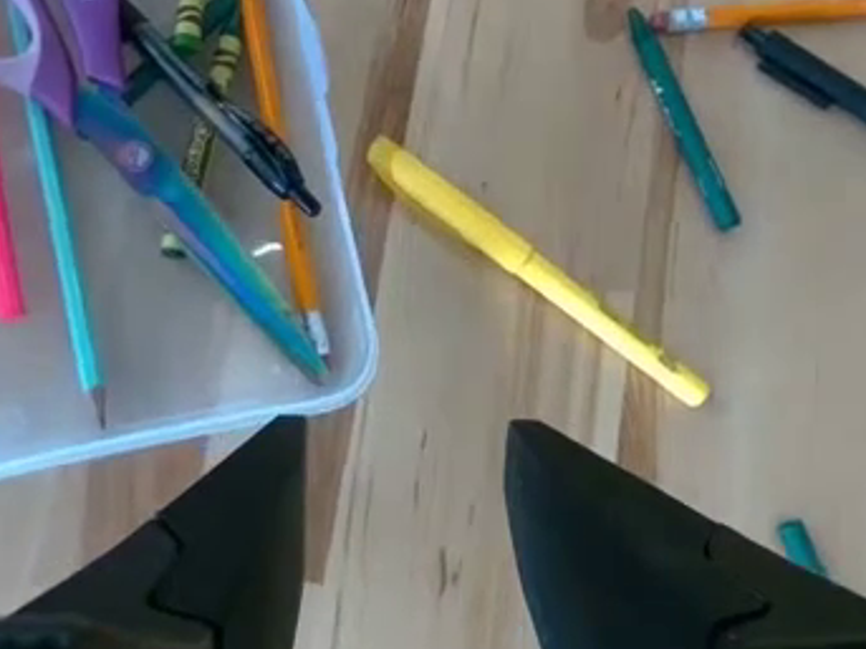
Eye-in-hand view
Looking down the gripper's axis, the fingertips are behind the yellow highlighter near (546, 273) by 16.1cm.
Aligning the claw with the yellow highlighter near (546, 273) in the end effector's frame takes 5.5cm to the right and 2.2cm down.
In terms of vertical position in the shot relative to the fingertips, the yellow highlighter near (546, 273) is further up.
